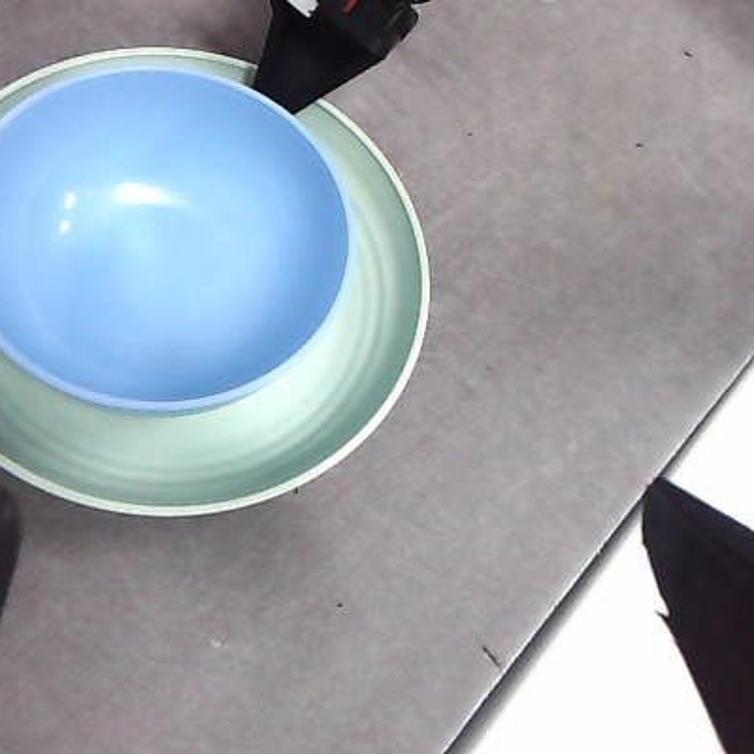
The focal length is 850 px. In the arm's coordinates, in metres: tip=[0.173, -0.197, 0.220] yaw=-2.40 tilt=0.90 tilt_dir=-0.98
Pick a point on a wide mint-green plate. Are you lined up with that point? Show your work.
Wide mint-green plate: at (238, 453)
Spot straight below the gripper: (230, 679)
Error right in the picture ≈ -0.004 m
Error up in the picture ≈ 0.071 m
Picture right, in the arm's axes = (cos(yaw), sin(yaw)) = (cos(-2.40), sin(-2.40)) = (-0.737, -0.675)
Picture up, in the arm's axes = (-sin(yaw), cos(yaw)) = (0.675, -0.737)
Move = error right · picture right + error up · picture up = -0.004 · (-0.737, -0.675) + 0.071 · (0.675, -0.737) = (0.051, -0.050) m
Target = tip + move = (0.173, -0.197) + (0.051, -0.050) = (0.224, -0.247) m
Distance to move = √(0.051² + (-0.050)²) = 0.071 m
Lined up (within 0.02 m)? 0.071 ≥ 0.02, so no
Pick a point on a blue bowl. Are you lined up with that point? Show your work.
Blue bowl: at (151, 230)
Spot straight below the gripper: (230, 679)
Error right in the picture ≈ -0.044 m
Error up in the picture ≈ 0.165 m
Picture right, in the arm's axes = (cos(yaw), sin(yaw)) = (cos(-2.40), sin(-2.40)) = (-0.737, -0.675)
Picture up, in the arm's axes = (-sin(yaw), cos(yaw)) = (0.675, -0.737)
Move = error right · picture right + error up · picture up = -0.044 · (-0.737, -0.675) + 0.165 · (0.675, -0.737) = (0.144, -0.092) m
Target = tip + move = (0.173, -0.197) + (0.144, -0.092) = (0.317, -0.289) m
Distance to move = √(0.144² + (-0.092)²) = 0.171 m
Lined up (within 0.02 m)? 0.171 ≥ 0.02, so no
